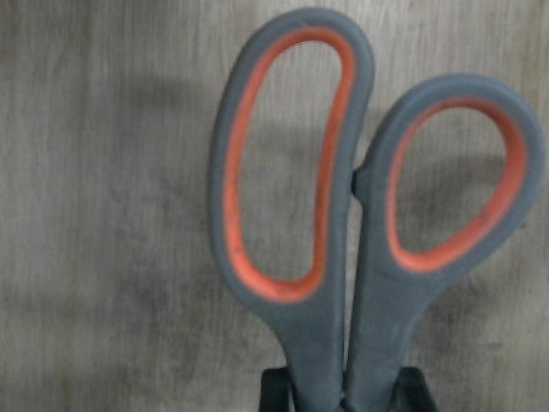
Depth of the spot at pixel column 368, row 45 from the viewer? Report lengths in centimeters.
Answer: 13.8
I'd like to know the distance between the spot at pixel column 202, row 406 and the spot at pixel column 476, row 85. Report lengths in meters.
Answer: 0.137
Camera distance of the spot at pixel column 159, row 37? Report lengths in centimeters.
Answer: 17.8
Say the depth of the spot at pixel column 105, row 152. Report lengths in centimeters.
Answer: 18.4
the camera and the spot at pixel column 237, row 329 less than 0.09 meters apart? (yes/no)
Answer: No.
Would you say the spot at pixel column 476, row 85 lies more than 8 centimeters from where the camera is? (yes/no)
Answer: Yes.
